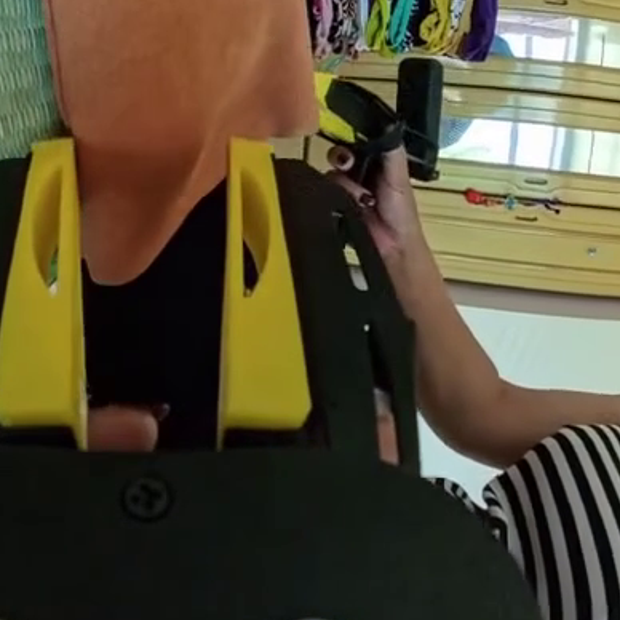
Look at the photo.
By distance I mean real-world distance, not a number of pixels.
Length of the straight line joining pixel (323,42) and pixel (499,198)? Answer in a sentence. A string stretched from pixel (323,42) to pixel (499,198) would measure 1.42 metres.
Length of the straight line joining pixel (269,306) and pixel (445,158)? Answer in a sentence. A string stretched from pixel (269,306) to pixel (445,158) would measure 1.98 metres.
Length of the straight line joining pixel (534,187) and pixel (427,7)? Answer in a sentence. A string stretched from pixel (534,187) to pixel (427,7) would measure 1.40 metres.
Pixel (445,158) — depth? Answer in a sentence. Pixel (445,158) sits 1.87 metres from the camera.
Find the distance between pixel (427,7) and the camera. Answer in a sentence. Along the camera's viewing axis, pixel (427,7) is 0.70 metres out.
